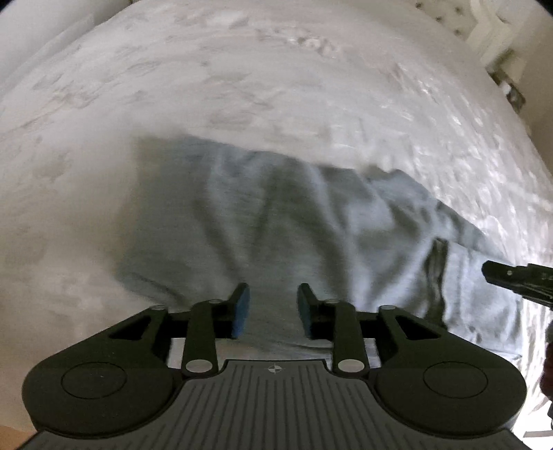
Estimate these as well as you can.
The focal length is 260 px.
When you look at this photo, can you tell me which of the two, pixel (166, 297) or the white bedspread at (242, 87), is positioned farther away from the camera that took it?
the white bedspread at (242, 87)

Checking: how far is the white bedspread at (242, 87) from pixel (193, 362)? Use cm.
roughly 36.1 centimeters

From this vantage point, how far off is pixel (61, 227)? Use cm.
roughly 19.2 centimeters

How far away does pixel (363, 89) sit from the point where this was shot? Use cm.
roughly 39.9 centimeters

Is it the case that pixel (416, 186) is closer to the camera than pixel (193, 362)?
no

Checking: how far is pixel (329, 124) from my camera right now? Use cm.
roughly 32.4 centimeters

